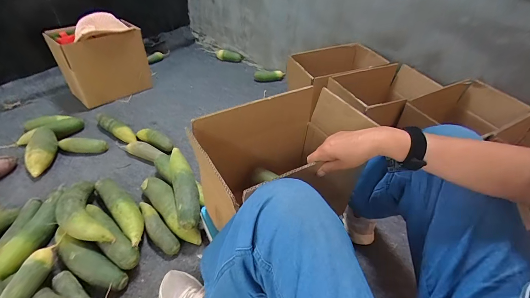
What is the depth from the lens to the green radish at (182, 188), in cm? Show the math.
Edge pixels: (178, 148), (192, 228)
True size across the view ≈ 23.2 cm
Size in the image = sqrt((192 - 178)^2 + (228 - 148)^2) = 81 px
Focal length ≈ 270 px
Distance = focal length * true size / size in the image = 270 * 23.2 / 81 = 77.3 cm
